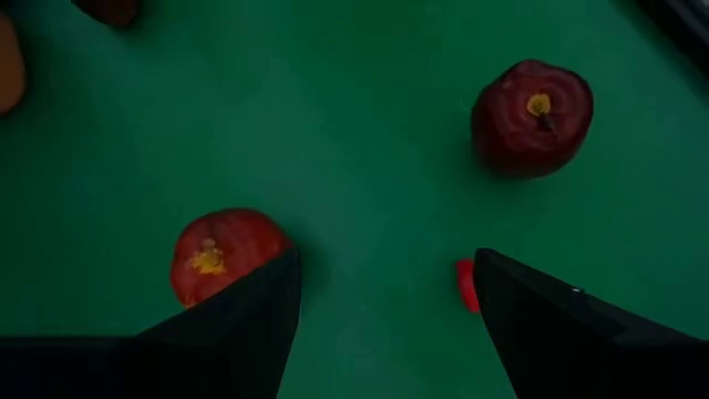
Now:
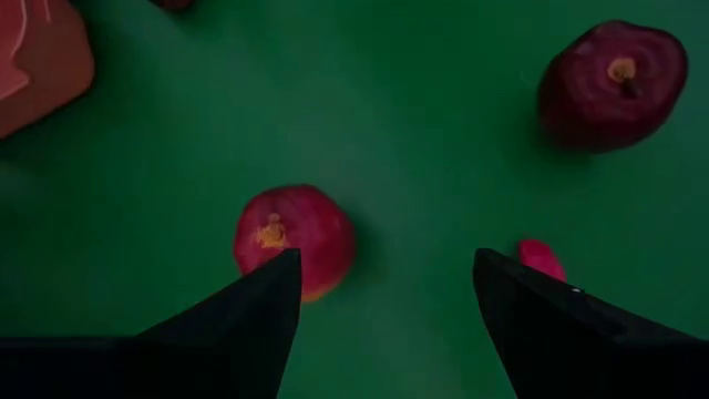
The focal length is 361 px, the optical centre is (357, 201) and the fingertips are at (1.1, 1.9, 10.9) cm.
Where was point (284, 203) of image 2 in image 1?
[223, 227]
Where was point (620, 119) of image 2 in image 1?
[538, 149]
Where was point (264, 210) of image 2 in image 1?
[201, 235]
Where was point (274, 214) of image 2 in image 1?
[209, 240]
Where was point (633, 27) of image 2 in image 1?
[547, 66]
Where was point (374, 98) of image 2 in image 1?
[320, 118]
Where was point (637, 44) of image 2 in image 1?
[551, 83]
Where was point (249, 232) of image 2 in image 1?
[186, 257]
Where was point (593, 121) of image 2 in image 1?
[515, 150]
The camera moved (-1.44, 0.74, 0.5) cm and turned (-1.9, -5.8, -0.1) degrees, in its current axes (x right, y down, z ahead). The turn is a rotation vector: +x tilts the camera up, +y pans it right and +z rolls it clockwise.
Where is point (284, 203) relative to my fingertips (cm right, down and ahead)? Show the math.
Same point in image 1: (223, 227)
Lens distortion: small
Corrected for the turn = (223, 227) rotated by (1.9, 5.8, 0.1) degrees = (263, 214)
Shift in x = 263 − 284 = -21 px
Pixels from centre = 263 − 357 = -94 px
Depth = (focal length × move right − pixels from centre × move ahead) / shift = (361 × (-1.44) − (-94) × 0.5) / (-21) = (-519.84 − (-47)) / (-21) = -472.84 / (-21) = 22.5 cm
Right of the camera = (x − centre x) × depth / focal length = (284 − 357) × 22.5 / 361 = -4.5 cm
Down from the camera = (y − centre y) × depth / focal length = (203 − 201) × 22.5 / 361 = 0.1 cm
Offset = (right, down, depth) − fingertips = (-4.5, 0.1, 22.5) − (1.1, 1.9, 10.9) = (-5.6, -1.8, 11.6) cm
Between the fingers? no
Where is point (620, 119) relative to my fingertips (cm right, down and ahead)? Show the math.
Same point in image 1: (538, 149)
Lens distortion: small, but there's too little parallax to triangulate reliably
Estimated depth ≈ 18.8 cm
Right of the camera ≈ 13.9 cm
Down from the camera ≈ -4.4 cm
Offset = (right, down, depth) − fingertips = (13.9, -4.4, 18.8) − (1.1, 1.9, 10.9) = (12.8, -6.3, 7.9) cm
Between the fingers? no
